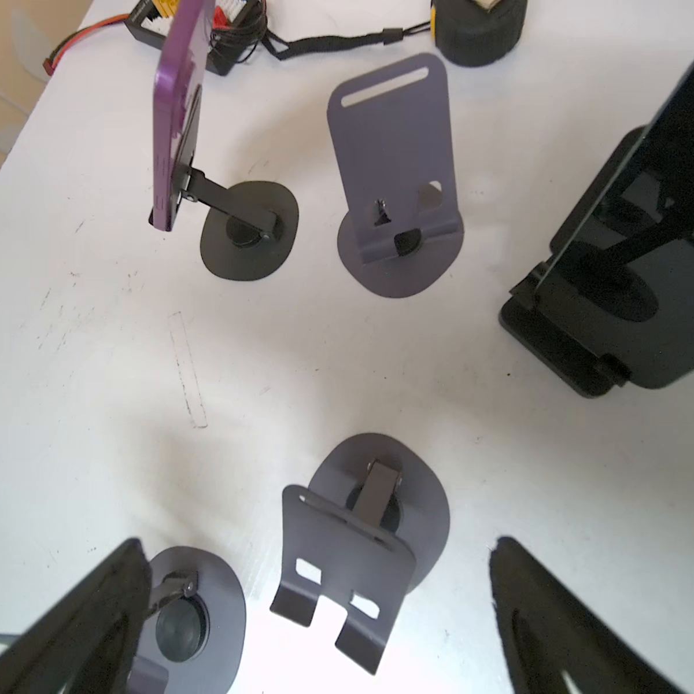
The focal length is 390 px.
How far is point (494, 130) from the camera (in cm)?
27.8
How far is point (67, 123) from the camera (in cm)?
40.5
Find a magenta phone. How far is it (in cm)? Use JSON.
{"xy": [182, 63], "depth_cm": 14.2}
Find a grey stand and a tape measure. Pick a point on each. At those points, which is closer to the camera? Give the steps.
Grey stand: pixel (390, 131), depth ≈ 19.1 cm
Tape measure: pixel (475, 27), depth ≈ 26.9 cm
Compare the depths: 19.1 < 26.9
Closer to the camera: grey stand
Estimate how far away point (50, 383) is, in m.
0.33
